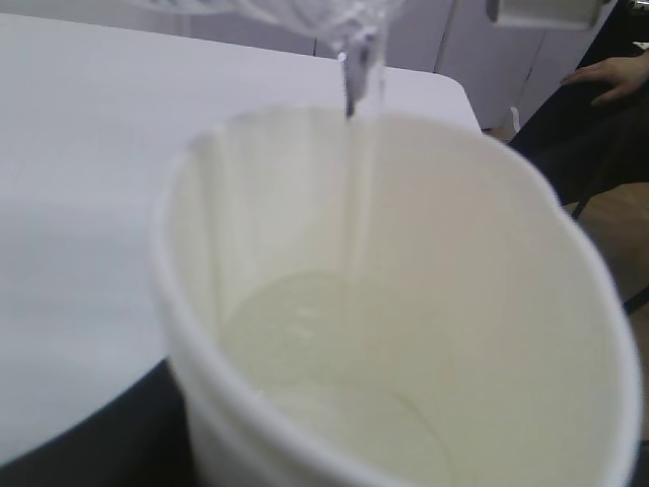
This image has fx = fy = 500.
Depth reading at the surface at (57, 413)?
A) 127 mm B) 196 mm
B)
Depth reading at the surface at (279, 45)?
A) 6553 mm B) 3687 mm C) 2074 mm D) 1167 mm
D)
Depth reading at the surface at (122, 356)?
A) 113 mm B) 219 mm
B)
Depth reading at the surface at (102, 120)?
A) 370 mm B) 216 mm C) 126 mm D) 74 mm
A)
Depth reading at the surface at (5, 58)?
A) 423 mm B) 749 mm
A)
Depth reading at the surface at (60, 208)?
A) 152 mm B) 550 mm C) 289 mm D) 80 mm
C)
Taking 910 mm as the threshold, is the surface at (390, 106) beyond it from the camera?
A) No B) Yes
A)
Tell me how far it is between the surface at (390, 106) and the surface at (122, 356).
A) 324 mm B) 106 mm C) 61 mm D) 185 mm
A)
